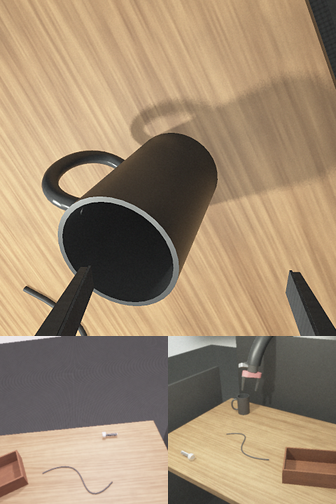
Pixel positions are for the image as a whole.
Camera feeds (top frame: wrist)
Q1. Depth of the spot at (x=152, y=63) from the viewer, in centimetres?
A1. The spot at (x=152, y=63) has a depth from the camera of 23.5 centimetres.

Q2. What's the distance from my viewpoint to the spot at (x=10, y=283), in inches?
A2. The camera sees the spot at (x=10, y=283) at a depth of 15.8 inches.

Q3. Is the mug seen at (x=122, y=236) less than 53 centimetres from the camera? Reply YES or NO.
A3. YES

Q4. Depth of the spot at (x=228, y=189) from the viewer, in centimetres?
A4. Measured from the camera, the spot at (x=228, y=189) is 25.6 centimetres away.

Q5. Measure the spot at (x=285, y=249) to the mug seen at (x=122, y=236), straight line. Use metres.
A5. Straight-line distance, the spot at (x=285, y=249) to the mug seen at (x=122, y=236): 0.134 metres.

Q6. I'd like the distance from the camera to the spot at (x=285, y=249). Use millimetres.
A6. From the lens, the spot at (x=285, y=249) is about 260 millimetres away.

